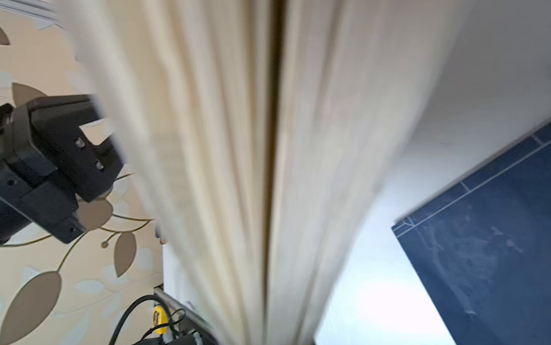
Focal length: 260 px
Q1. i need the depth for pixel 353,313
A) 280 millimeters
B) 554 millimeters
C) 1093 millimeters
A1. A) 280 millimeters

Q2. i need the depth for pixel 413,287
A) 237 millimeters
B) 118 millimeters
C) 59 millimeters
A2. A) 237 millimeters

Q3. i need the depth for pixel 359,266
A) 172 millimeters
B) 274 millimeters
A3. B) 274 millimeters

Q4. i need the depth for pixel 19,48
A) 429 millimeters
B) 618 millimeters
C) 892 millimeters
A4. B) 618 millimeters

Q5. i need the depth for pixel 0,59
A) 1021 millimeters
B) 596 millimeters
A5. B) 596 millimeters

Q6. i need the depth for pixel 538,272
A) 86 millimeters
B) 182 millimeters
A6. B) 182 millimeters

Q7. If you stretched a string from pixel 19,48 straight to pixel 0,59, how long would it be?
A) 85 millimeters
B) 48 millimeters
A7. B) 48 millimeters

